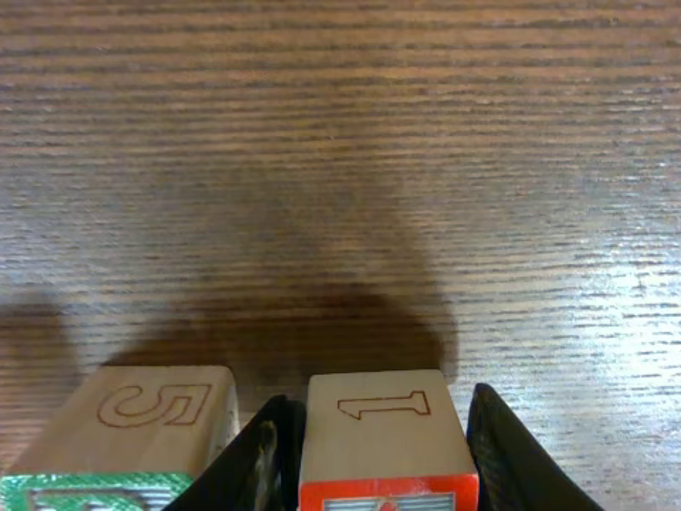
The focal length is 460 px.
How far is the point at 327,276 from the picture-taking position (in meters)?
0.096

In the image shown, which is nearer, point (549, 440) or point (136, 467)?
point (136, 467)

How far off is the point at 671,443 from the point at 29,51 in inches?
6.45

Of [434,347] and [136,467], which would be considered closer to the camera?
[136,467]

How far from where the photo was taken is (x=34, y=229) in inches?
3.69

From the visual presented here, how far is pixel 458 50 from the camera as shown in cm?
8.2

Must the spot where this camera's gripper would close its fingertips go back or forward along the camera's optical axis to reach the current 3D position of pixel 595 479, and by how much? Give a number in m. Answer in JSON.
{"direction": "forward", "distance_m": 0.019}

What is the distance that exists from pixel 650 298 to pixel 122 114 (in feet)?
0.377

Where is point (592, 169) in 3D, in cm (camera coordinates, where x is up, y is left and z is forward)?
(1.7, -5.0, 8.9)

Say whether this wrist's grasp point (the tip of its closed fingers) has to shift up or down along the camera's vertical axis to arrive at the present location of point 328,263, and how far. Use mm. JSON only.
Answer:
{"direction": "up", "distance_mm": 32}

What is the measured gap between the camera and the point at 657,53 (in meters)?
0.081

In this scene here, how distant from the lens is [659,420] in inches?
4.26

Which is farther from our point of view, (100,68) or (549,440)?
(549,440)

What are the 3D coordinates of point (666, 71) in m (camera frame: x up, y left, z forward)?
(0.035, -0.061, 0.083)

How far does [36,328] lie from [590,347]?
122 mm

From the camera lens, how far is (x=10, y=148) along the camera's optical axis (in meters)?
0.089

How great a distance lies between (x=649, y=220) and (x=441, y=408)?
0.190 ft

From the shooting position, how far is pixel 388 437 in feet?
0.265

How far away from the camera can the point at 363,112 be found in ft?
0.281

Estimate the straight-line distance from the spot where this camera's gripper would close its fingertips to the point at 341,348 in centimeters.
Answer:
1.6

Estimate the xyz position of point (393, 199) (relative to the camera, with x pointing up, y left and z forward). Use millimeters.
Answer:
(11, -11, 91)

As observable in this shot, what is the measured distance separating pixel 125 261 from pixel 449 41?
0.248 feet

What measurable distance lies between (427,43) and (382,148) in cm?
2.0

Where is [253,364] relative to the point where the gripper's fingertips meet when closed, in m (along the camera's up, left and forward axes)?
(0.010, 0.024, 0.008)

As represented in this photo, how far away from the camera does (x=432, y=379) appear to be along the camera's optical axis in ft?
0.321
